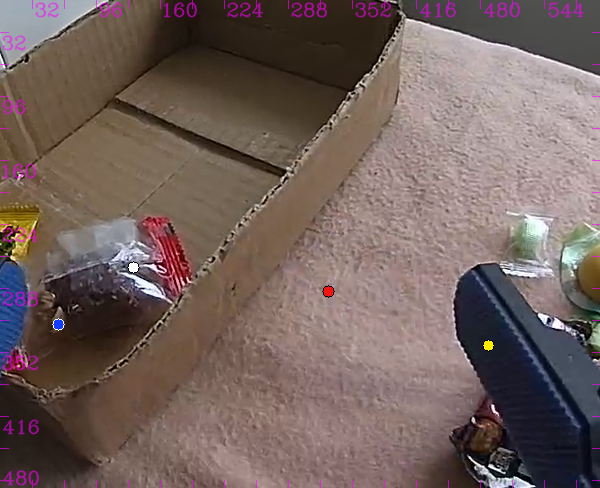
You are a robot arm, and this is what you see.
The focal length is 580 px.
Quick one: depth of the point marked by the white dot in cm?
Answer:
22.3 cm
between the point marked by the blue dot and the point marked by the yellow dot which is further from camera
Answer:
the point marked by the blue dot
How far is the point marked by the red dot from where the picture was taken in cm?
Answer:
25.1 cm
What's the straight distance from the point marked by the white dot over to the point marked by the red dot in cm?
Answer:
8.3 cm
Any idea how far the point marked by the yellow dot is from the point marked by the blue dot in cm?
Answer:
17.5 cm
